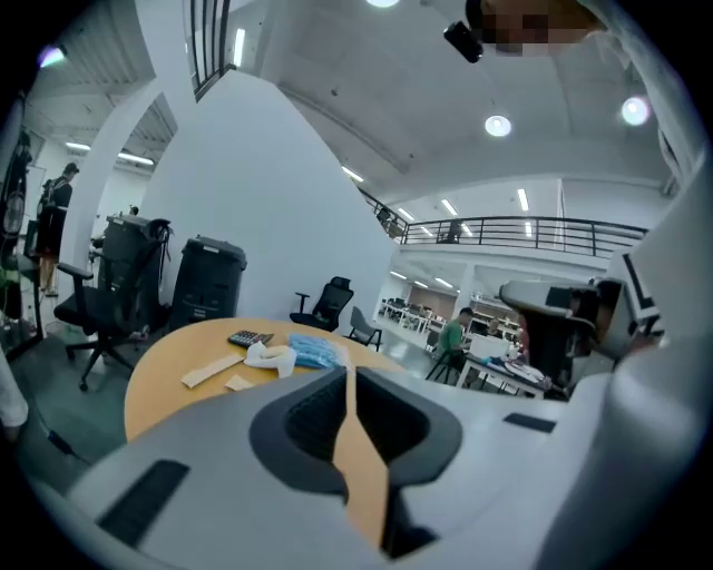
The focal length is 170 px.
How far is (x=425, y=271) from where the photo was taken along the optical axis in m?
5.323

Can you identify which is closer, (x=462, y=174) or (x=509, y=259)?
(x=509, y=259)

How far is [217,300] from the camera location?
1196mm

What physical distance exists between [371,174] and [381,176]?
37.2 centimetres

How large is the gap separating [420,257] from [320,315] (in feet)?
11.317

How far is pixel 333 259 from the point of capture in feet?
8.148

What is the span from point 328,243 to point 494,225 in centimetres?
377.4

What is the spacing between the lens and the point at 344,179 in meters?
2.314

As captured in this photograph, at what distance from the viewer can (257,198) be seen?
5.381 ft

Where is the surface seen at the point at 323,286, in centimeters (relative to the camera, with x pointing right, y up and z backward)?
(-50.2, -2.9, -246.7)

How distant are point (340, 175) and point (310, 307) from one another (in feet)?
6.666

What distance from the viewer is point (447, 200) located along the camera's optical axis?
185.73 inches

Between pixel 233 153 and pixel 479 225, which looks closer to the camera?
pixel 233 153

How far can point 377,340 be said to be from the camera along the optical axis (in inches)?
82.87

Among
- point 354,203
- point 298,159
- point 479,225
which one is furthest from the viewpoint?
point 479,225

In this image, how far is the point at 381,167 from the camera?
4.987m

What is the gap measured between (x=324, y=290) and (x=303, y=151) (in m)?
1.963

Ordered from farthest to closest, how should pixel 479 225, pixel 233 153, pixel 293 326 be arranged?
1. pixel 479 225
2. pixel 233 153
3. pixel 293 326

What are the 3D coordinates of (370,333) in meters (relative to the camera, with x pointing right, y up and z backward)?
(0.158, -0.594, -1.991)

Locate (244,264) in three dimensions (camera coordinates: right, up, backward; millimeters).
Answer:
(-1041, 188, -1377)

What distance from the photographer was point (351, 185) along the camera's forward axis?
7.897 ft

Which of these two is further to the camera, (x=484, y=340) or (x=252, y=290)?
(x=252, y=290)

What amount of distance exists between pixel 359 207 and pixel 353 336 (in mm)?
2015
